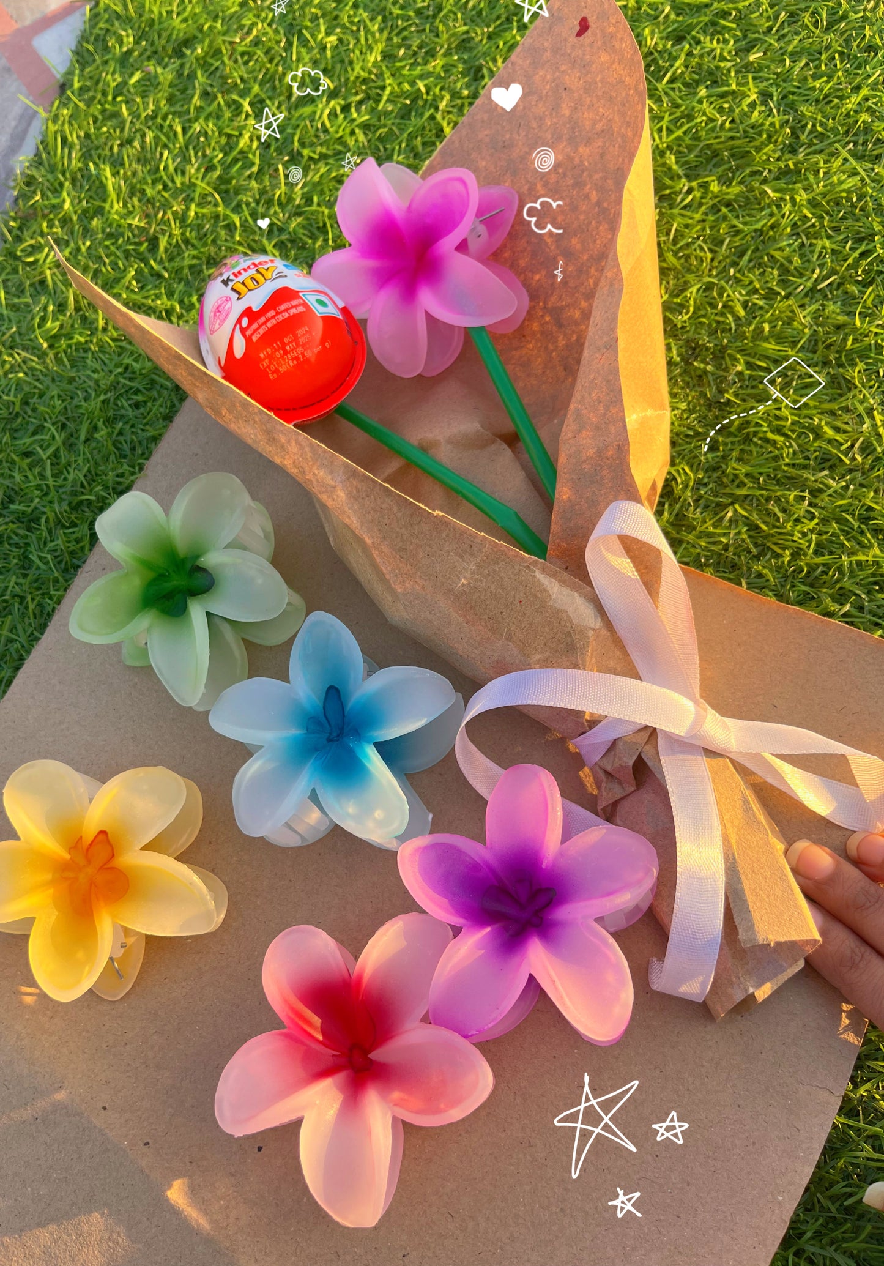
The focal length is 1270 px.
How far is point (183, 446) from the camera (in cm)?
44.0
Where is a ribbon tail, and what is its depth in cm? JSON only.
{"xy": [692, 876], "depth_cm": 33.8}
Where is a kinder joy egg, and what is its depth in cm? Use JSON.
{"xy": [280, 337], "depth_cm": 36.3}
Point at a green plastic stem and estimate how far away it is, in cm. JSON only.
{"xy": [448, 480], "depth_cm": 38.3}
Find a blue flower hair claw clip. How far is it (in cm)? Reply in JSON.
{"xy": [336, 741], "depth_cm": 36.4}
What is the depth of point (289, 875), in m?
0.38
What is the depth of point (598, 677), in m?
0.34
